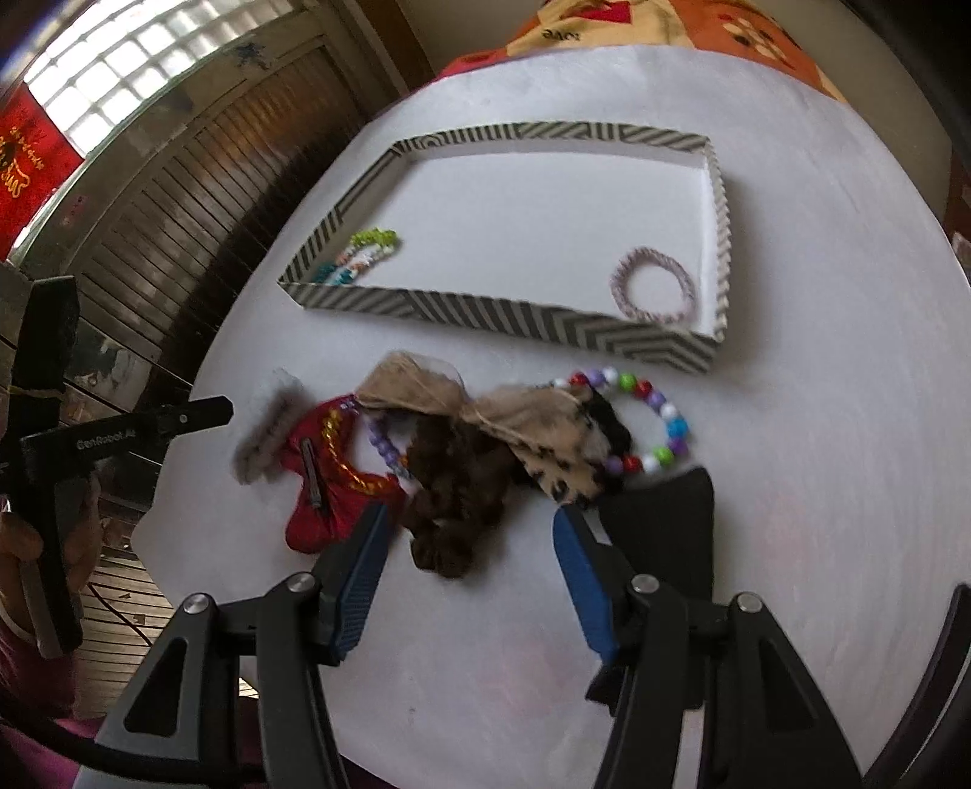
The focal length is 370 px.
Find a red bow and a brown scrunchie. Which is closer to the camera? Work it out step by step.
Red bow: at (321, 485), depth ≈ 20.4 cm
Brown scrunchie: at (456, 485), depth ≈ 17.5 cm
Depths: 17.5 < 20.4
Closer to the camera: brown scrunchie
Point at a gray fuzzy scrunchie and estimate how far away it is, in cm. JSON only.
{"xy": [266, 425], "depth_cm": 21.8}
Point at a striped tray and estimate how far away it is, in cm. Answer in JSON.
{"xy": [498, 312], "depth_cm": 19.8}
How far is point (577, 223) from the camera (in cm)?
24.0
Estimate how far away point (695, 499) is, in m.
0.127
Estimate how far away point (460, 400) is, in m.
0.176
